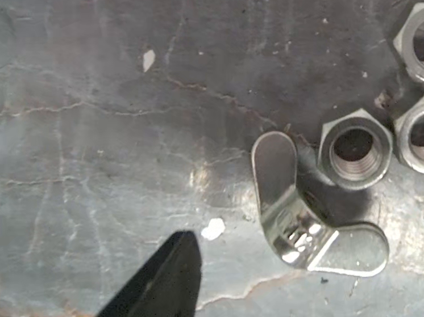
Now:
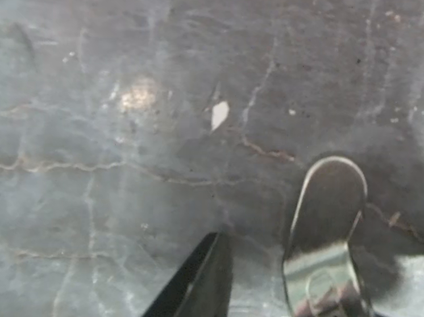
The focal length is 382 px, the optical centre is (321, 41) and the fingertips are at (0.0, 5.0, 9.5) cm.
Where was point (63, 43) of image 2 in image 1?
[34, 18]
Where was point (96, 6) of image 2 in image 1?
out of view
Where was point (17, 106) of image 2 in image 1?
[3, 67]
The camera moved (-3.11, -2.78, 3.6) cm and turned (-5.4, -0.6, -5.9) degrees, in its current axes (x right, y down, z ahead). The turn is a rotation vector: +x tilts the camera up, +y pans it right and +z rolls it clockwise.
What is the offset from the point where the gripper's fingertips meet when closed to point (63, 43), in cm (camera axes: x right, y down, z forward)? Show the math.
Same point in image 1: (34, 18)
Lens distortion: small
Corrected for the turn = (34, 18) rotated by (5.4, 0.6, 5.9) degrees = (42, -48)
Disparity in y = -48 - 43 = -91 px
Pixels from centre = -48 - 41 = -89 px
Depth = (focal length · move down - pixels from centre · move ahead) / disparity = (382 · (-2.78) - (-89) · 3.6) / (-91) = (-1061.96 - (-320.4)) / (-91) = -741.56 / (-91) = 8.1 cm
Right of the camera = (x - centre x) · depth / focal length = (63 - 321) · 8.1 / 382 = -5.5 cm
Down from the camera = (y - centre y) · depth / focal length = (43 - 41) · 8.1 / 382 = 0.0 cm
From the fingertips = (right, down, depth) - fingertips = (-5.5, 0.0, 8.1) - (0.0, 5.0, 9.5) = (-5.5, -5.0, -1.4) cm
Between the fingers? no
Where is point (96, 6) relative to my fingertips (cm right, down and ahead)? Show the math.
Same point in image 1: out of view, so can't triangulate
Estimated depth ≈ 8.2 cm
Right of the camera = (x - centre x) · depth / focal length = (96 - 321) · 8.2 / 382 = -4.8 cm
Down from the camera = (y - centre y) · depth / focal length = (6 - 41) · 8.2 / 382 = -0.8 cm
From the fingertips = (right, down, depth) - fingertips = (-4.8, -0.8, 8.2) - (0.0, 5.0, 9.5) = (-4.8, -5.8, -1.3) cm
Between the fingers? no
